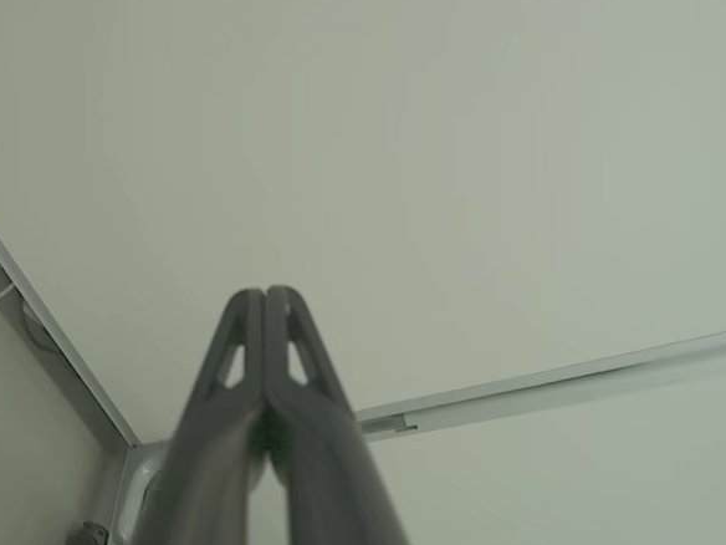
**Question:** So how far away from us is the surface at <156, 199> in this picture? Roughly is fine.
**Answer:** about 699 millimetres

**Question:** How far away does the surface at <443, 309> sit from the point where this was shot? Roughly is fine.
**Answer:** about 833 millimetres

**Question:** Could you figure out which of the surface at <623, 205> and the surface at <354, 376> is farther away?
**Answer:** the surface at <354, 376>

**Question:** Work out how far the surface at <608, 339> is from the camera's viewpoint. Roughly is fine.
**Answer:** about 883 millimetres

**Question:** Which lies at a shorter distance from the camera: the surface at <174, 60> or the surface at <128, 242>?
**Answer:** the surface at <174, 60>

